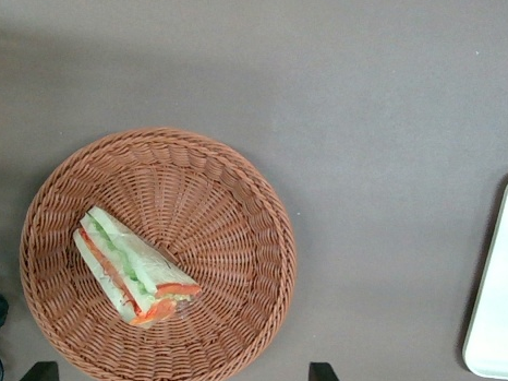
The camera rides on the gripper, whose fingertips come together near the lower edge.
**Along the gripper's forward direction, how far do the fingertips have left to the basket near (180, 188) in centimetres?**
Close to 32.1 cm.

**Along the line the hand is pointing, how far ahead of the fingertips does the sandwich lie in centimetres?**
Roughly 22.6 cm ahead of the tips.

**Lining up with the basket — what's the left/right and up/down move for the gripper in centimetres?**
Needs 2.9 cm to the left and 4.9 cm up to point at the basket.

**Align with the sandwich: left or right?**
Left, as far as I can tell.

